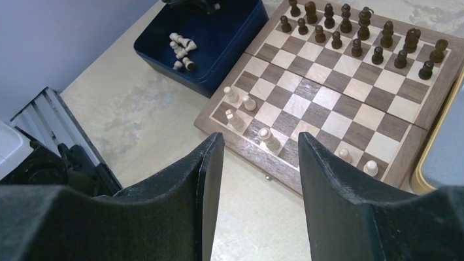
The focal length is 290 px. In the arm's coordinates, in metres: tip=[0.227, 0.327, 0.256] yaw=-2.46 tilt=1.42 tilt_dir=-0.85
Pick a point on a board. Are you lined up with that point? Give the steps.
Board: pixel (364, 104)
Going straight down, the gripper lands at: (318, 212)
Error right in the image ≈ 0.076 m
Error up in the image ≈ 0.126 m
Image right, in the arm's axes = (cos(yaw), sin(yaw)) = (cos(-2.46), sin(-2.46)) = (-0.777, -0.630)
Image up, in the arm's axes = (-sin(yaw), cos(yaw)) = (0.630, -0.777)
Move = error right × image right + error up × image up = 0.076 × (-0.777, -0.630) + 0.126 × (0.630, -0.777) = (0.020, -0.146) m
New position = tip + move = (0.227, 0.327) + (0.020, -0.146) = (0.247, 0.181) m
Length of the move = √(0.020² + (-0.146)²) = 0.147 m
Lined up (within 0.02 m)? 0.147 ≥ 0.02, so no
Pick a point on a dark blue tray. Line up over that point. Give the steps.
Dark blue tray: pixel (222, 31)
Going straight down, the gripper lands at: (318, 212)
Error right in the image ≈ -0.145 m
Error up in the image ≈ 0.328 m
Image right, in the arm's axes = (cos(yaw), sin(yaw)) = (cos(-2.46), sin(-2.46)) = (-0.777, -0.630)
Image up, in the arm's axes = (-sin(yaw), cos(yaw)) = (0.630, -0.777)
Move = error right × image right + error up × image up = -0.145 × (-0.777, -0.630) + 0.328 × (0.630, -0.777) = (0.319, -0.164) m
New position = tip + move = (0.227, 0.327) + (0.319, -0.164) = (0.546, 0.163) m
Length of the move = √(0.319² + (-0.164)²) = 0.359 m
Lined up to begin with (within 0.02 m)? 0.359 ≥ 0.02, so no
